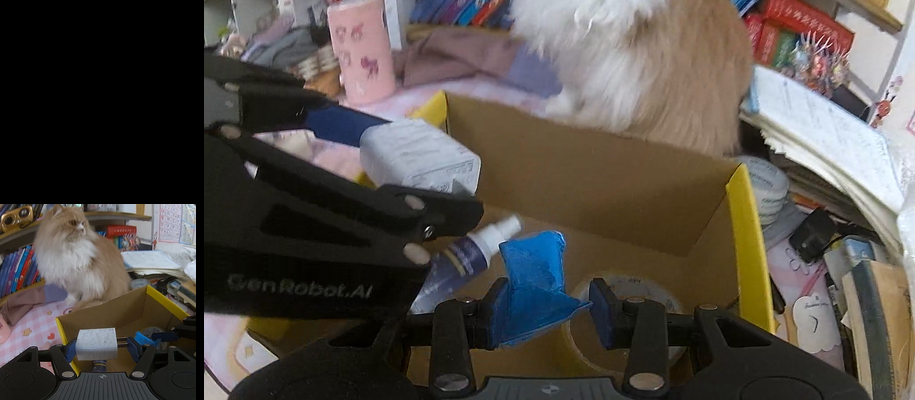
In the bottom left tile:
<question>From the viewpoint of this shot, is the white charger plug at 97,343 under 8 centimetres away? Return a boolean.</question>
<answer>False</answer>
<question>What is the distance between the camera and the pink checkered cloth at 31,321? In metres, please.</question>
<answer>Depth: 0.378 metres.</answer>
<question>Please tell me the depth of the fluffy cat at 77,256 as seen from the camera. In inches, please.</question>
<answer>Somewhere near 11.7 inches.</answer>
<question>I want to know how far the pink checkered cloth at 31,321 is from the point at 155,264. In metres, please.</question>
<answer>Best guess: 0.539 metres.</answer>
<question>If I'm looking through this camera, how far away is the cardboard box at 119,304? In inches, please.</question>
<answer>The depth is 10.8 inches.</answer>
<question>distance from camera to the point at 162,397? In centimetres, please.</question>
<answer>The depth is 3.5 centimetres.</answer>
